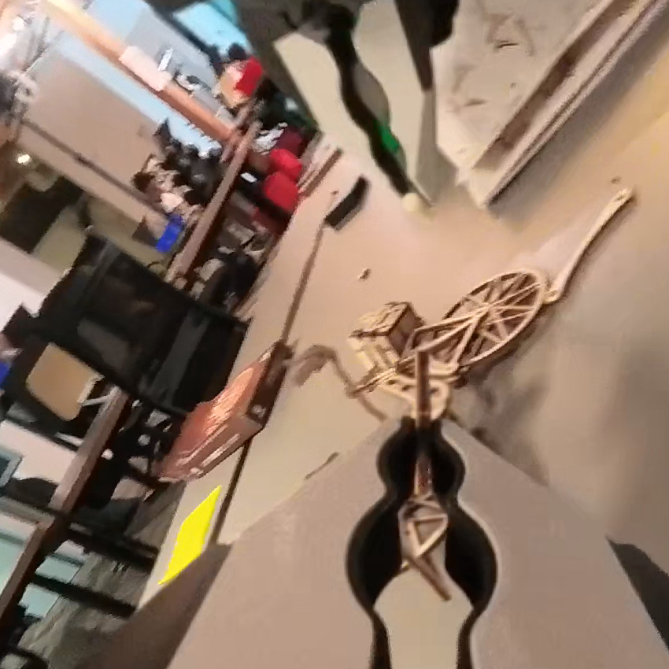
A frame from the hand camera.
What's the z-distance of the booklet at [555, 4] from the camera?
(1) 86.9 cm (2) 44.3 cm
(2) 44.3 cm
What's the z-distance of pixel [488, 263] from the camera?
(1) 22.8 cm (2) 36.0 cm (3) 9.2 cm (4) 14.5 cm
(2) 36.0 cm
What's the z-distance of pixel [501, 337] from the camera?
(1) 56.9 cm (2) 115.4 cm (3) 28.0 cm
(3) 28.0 cm
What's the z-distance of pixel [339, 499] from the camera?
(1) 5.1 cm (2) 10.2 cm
(2) 10.2 cm
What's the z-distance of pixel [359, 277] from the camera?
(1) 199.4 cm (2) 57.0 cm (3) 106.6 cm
(2) 57.0 cm
